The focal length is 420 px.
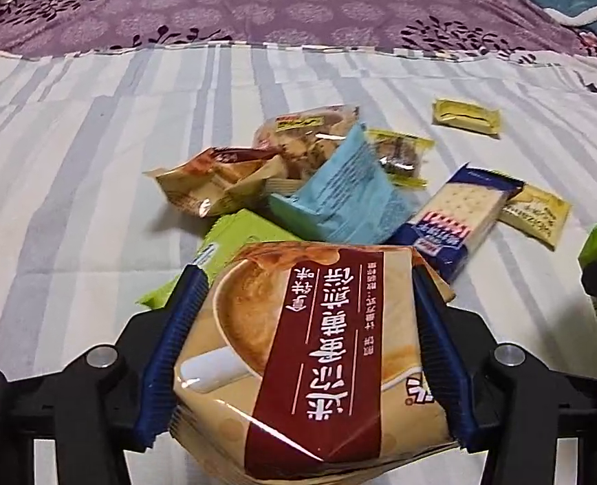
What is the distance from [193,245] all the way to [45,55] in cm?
58.2

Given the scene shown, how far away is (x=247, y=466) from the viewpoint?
7.9 cm

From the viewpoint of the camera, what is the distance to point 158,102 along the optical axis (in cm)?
42.4

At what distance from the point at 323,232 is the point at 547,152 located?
0.294m

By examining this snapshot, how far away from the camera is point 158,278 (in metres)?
0.259

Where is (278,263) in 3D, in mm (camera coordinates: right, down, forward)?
(-5, 6, 116)

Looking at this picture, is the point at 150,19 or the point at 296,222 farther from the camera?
the point at 150,19

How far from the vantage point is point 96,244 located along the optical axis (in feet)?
0.895

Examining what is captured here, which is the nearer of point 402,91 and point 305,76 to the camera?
point 402,91

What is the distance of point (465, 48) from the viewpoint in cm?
72.0

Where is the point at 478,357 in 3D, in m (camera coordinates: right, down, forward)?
(0.037, 0.025, 0.081)

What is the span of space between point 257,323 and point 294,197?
0.151 m

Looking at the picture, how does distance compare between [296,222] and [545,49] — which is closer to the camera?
[296,222]

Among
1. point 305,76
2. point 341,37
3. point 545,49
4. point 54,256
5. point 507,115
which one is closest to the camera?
point 54,256

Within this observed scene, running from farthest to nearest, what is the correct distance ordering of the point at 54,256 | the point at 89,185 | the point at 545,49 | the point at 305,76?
the point at 545,49 → the point at 305,76 → the point at 89,185 → the point at 54,256

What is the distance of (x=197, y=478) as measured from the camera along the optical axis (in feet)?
0.601

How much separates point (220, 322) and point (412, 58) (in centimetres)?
67.5

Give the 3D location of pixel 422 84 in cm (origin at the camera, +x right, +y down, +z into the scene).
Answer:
(15.4, -19.1, 47.9)

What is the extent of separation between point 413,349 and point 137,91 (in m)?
0.523

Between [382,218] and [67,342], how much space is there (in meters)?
0.209

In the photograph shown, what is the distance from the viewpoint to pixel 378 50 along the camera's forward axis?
2.147 ft

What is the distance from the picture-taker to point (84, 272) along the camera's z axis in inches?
10.11

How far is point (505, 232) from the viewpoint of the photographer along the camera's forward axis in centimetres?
29.8
